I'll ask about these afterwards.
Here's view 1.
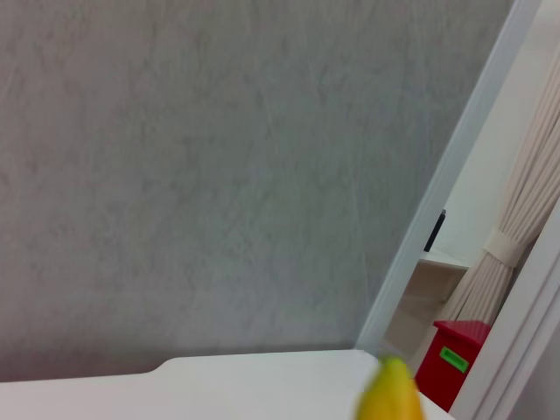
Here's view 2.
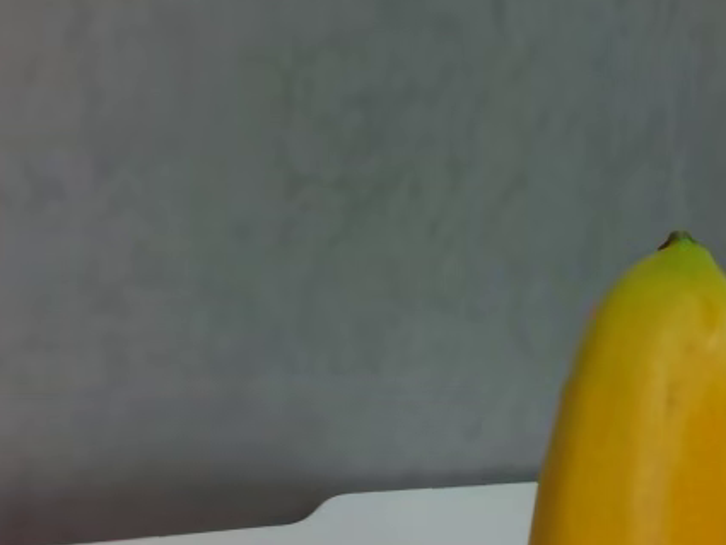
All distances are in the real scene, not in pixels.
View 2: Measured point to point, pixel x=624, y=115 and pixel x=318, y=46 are 229mm apart.
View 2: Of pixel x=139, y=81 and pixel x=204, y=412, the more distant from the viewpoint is pixel x=204, y=412.
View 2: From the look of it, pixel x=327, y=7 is 493mm from the camera.
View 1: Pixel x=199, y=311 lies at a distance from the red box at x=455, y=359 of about 1300mm.
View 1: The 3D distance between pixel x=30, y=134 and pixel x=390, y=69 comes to 411mm.
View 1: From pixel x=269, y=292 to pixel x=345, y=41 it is 313mm.
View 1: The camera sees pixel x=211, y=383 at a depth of 590mm.
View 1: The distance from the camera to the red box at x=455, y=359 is 1681mm.
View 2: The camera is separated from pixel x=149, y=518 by 577mm.
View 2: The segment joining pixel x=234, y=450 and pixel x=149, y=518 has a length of 58mm.
